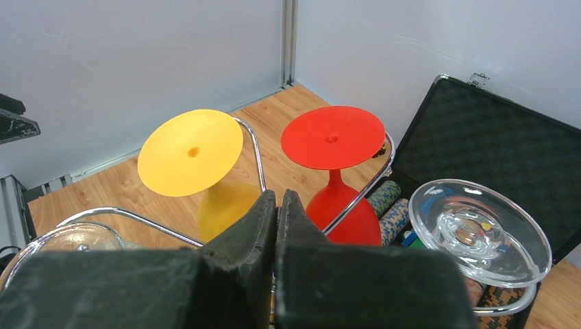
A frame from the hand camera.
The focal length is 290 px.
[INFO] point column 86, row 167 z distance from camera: 67.9 cm
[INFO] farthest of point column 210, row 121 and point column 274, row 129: point column 274, row 129
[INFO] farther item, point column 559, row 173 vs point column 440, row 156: point column 440, row 156
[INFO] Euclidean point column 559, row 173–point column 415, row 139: 21.5 cm
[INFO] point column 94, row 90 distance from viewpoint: 61.6 cm
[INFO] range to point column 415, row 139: 56.5 cm
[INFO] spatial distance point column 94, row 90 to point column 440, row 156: 70.9 cm
